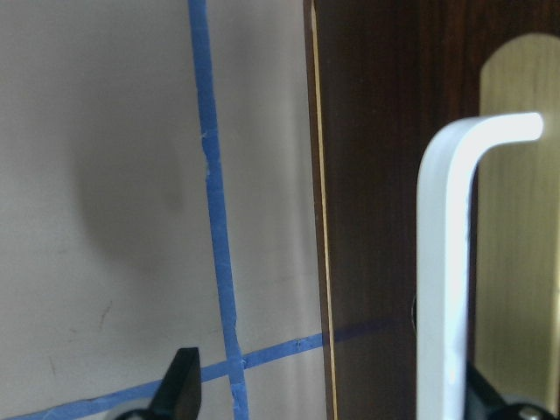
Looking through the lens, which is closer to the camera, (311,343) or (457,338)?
(457,338)

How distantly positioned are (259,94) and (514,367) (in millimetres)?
189

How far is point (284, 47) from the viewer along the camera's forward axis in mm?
246

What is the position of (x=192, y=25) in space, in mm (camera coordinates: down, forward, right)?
(-103, 225, -50)

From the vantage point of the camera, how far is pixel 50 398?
226mm

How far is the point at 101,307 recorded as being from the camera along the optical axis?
9.02 inches

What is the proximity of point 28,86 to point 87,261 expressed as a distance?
94 mm

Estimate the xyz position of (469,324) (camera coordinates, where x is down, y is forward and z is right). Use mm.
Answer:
(40, 144, 66)

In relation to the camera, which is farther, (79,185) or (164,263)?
(164,263)

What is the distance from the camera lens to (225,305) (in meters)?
0.26

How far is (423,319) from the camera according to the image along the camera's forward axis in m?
0.12

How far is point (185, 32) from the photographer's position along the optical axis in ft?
0.74

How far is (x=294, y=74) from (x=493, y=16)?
14.0 centimetres

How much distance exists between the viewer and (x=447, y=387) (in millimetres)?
115

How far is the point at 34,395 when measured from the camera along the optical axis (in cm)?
22.3

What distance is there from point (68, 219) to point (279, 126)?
0.429 ft

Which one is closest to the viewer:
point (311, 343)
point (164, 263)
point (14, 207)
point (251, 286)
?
point (14, 207)

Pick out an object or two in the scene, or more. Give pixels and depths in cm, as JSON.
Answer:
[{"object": "white handle", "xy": [445, 263], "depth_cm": 10.9}]
